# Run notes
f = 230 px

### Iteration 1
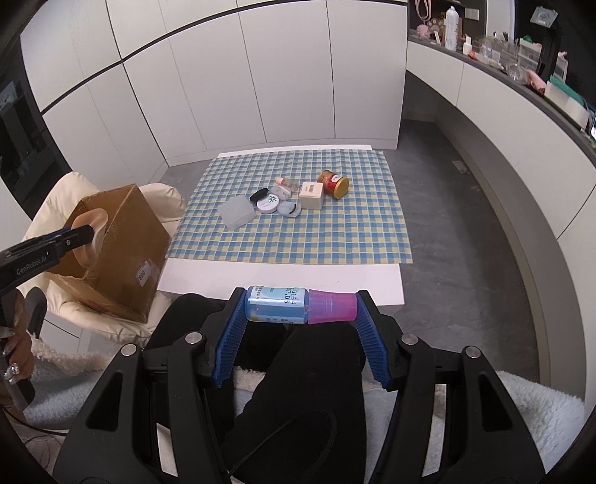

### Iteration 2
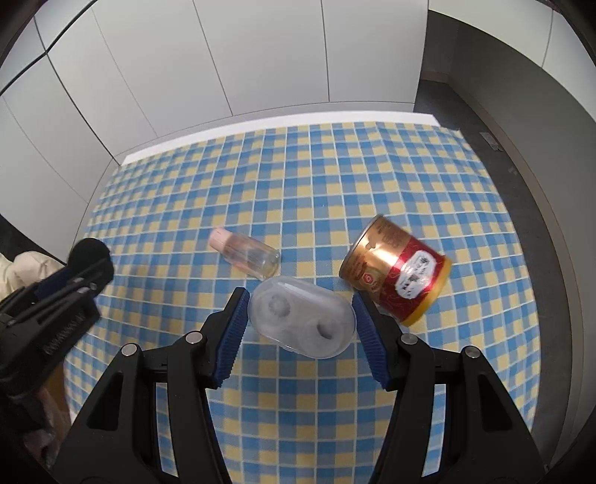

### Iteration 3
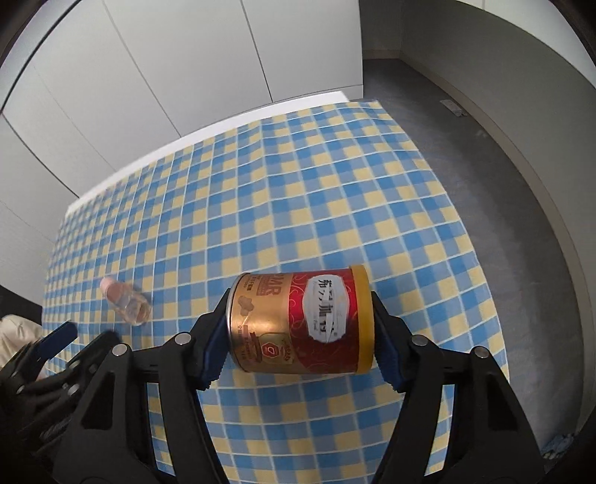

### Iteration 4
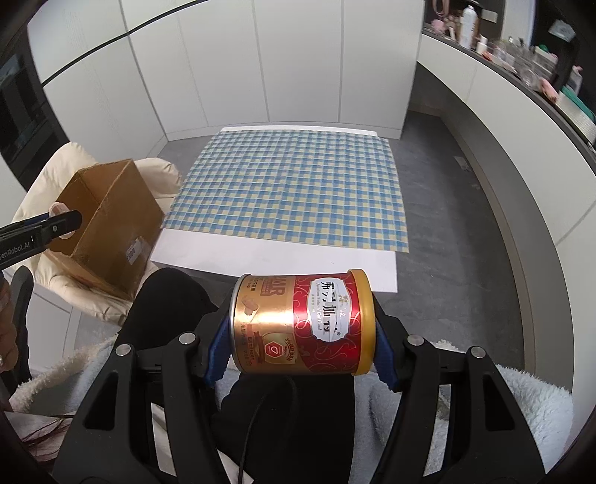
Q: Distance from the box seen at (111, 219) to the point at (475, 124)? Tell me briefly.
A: It comes to 197 cm.
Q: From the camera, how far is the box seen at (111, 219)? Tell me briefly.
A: Around 36 cm.
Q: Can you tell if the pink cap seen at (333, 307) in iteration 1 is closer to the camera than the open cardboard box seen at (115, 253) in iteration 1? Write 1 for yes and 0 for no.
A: 1
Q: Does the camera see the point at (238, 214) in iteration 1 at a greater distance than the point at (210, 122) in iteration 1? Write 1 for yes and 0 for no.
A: 0
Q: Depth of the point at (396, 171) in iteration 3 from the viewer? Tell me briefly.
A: It's roughly 16 cm from the lens.
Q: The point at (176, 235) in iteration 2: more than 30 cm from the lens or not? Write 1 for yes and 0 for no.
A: 0
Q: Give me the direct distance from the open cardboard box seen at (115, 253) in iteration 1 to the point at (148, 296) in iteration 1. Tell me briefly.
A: 15 cm or so.
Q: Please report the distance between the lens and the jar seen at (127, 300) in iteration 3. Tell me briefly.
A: 15 cm.
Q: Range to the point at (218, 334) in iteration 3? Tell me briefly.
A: 8 cm.
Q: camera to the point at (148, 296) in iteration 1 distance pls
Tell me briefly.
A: It's about 47 cm away.
